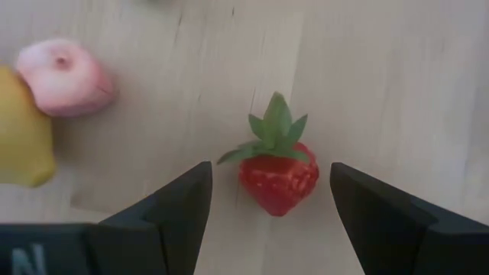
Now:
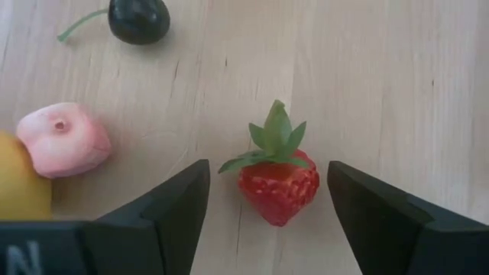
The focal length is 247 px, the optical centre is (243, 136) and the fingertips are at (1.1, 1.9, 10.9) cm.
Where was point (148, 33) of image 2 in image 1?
out of view
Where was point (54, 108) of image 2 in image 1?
[55, 43]
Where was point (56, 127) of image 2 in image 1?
[57, 63]
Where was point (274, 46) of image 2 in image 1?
out of view
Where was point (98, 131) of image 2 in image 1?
[102, 71]
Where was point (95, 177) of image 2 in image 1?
[97, 121]
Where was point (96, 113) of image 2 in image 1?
[98, 57]
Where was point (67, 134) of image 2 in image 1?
[69, 71]
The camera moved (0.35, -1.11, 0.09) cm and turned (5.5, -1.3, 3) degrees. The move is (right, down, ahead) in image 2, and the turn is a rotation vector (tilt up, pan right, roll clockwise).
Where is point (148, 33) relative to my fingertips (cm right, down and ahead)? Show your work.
Match in image 1: out of view, so can't triangulate
Depth by eye ≈ 10.5 cm
Right of the camera = (x − centre x) × depth ÷ focal length = (148 − 243) × 10.5 ÷ 247 = -4.0 cm
Down from the camera = (y − centre y) × depth ÷ focal length = (33 − 136) × 10.5 ÷ 247 = -4.4 cm
Offset = (right, down, depth) − fingertips = (-4.0, -4.4, 10.5) − (1.1, 1.9, 10.9) = (-5.1, -6.3, -0.4) cm
Between the fingers? no
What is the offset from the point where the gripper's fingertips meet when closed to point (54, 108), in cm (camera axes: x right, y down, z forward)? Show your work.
Match in image 1: (55, 43)
Lens distortion: small
Corrected for the turn = (55, 43) rotated by (-5.5, 1.3, -3) degrees = (65, 80)
Shift in y = 80 − 108 = -28 px
Pixels from centre = 80 − 136 = -56 px
Depth = (focal length × move down − pixels from centre × move ahead) ÷ shift = (247 × (-1.11) − (-56) × 0.09) ÷ (-28) = (-274.17 − (-5.04)) ÷ (-28) = -269.13 ÷ (-28) = 9.6 cm
Right of the camera = (x − centre x) × depth ÷ focal length = (54 − 243) × 9.6 ÷ 247 = -7.3 cm
Down from the camera = (y − centre y) × depth ÷ focal length = (108 − 136) × 9.6 ÷ 247 = -1.1 cm
Offset = (right, down, depth) − fingertips = (-7.3, -1.1, 9.6) − (1.1, 1.9, 10.9) = (-8.4, -3.0, -1.3) cm
Between the fingers? no
